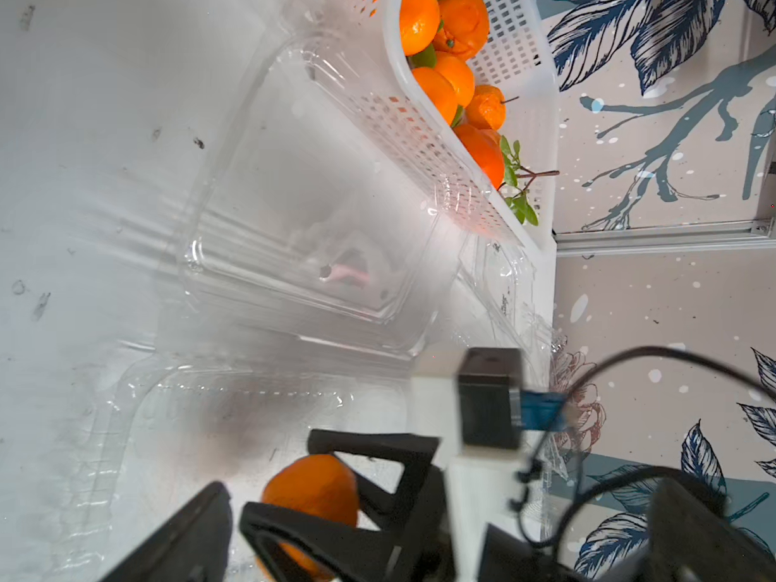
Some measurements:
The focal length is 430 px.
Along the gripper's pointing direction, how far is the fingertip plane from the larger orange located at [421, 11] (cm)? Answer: 35.0 centimetres
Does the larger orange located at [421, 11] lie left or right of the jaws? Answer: left
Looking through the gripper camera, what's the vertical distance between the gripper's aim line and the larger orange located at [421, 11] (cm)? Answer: up: 9.9 centimetres
